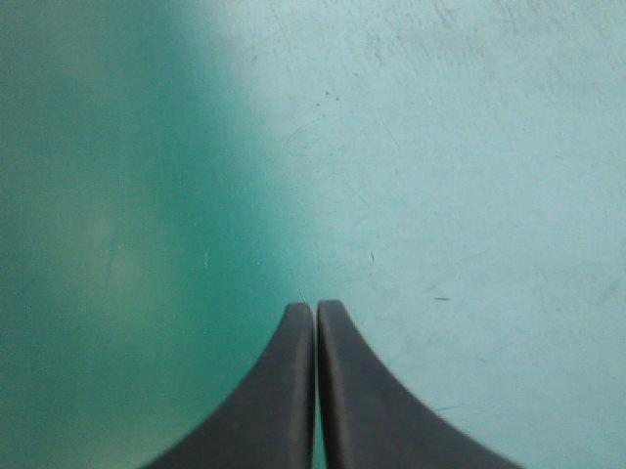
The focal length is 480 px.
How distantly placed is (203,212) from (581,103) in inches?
10.86

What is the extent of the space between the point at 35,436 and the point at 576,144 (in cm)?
38.1

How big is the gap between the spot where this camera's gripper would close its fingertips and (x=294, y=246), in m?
0.19

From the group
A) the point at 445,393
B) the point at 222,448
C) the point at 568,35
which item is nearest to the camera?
the point at 222,448

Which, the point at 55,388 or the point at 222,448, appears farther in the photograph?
the point at 55,388

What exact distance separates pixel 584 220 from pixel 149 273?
0.28 metres

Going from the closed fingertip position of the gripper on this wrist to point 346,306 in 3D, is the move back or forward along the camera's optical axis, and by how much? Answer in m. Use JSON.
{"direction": "forward", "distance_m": 0.173}

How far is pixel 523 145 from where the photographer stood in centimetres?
33.7

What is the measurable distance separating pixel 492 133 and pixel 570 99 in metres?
0.06

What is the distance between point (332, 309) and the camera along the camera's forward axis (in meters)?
0.11

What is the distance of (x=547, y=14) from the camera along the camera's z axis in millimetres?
383

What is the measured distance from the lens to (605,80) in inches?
13.95

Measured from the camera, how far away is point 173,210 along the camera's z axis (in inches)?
12.62

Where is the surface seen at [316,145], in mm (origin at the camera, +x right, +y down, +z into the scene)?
(5, -47, 342)

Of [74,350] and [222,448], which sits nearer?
[222,448]

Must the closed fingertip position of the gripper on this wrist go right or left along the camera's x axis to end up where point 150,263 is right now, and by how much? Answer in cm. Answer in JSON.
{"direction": "left", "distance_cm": 10.2}

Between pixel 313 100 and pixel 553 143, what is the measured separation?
0.17 m

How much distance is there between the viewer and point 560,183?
322mm

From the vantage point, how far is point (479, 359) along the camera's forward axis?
0.899 feet

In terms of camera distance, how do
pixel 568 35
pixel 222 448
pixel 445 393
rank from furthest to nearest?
1. pixel 568 35
2. pixel 445 393
3. pixel 222 448

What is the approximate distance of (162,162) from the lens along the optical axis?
33.4 cm

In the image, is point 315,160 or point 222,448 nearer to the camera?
point 222,448

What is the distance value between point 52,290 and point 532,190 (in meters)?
0.31

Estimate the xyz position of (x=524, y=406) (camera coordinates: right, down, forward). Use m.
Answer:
(0.115, 0.105, 0.261)

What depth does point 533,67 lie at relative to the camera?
14.30 inches

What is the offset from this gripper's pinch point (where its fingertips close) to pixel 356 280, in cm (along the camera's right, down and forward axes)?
(2.8, 1.3, 18.2)

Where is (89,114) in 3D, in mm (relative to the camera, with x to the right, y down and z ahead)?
(-157, -69, 349)
